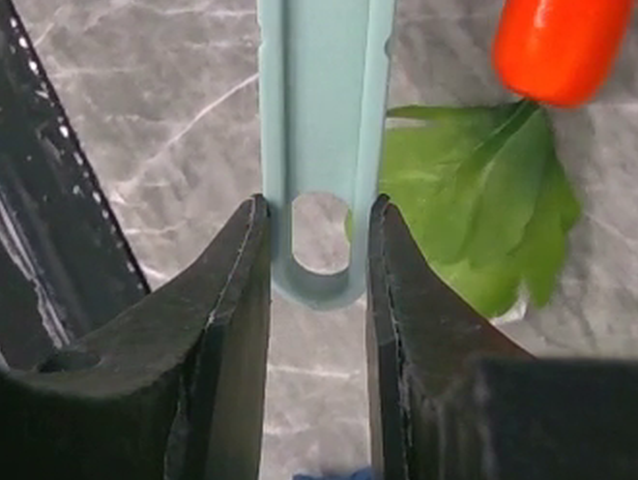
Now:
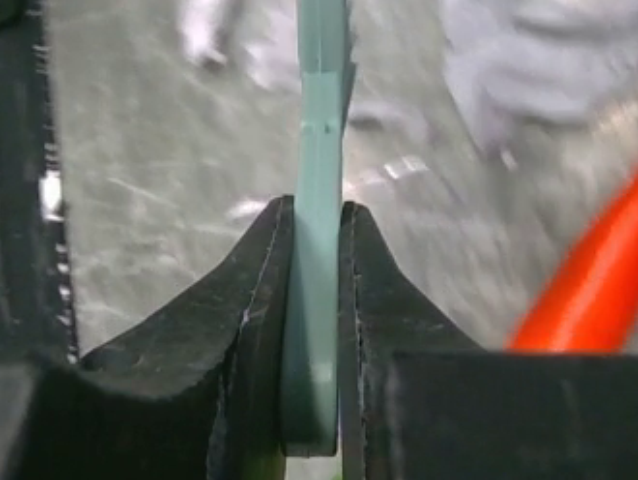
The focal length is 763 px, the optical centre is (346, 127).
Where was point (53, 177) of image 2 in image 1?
out of view
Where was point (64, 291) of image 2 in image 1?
[33, 65]
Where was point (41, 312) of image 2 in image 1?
[20, 92]
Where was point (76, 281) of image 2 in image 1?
[40, 52]
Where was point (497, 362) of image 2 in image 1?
on the gripper
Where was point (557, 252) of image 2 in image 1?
out of view
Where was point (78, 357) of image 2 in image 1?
[69, 125]
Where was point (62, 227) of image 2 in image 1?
out of view
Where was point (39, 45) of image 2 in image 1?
out of view
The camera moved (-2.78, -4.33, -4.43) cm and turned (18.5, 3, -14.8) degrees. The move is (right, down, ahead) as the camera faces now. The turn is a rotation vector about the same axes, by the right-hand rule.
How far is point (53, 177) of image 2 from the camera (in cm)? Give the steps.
In image 1: out of view, so can't triangulate
Estimated depth ≈ 45.0 cm
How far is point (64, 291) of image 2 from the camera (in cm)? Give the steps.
In image 1: (33, 65)
Lens distortion: small
Without the rotation = (33, 65) rotated by (-18.5, -3, 14.8) degrees = (-23, 226)
Parallax in x = -23 − 64 = -87 px
Pixels from centre = -23 − 346 = -369 px
Depth = (focal length × move right − pixels from centre × move ahead) ÷ parallax = (763 × (-2.78) − (-369) × (-4.43)) ÷ (-87) = (-2121.14 − 1634.67) ÷ (-87) = -3755.81 ÷ (-87) = 43.2 cm
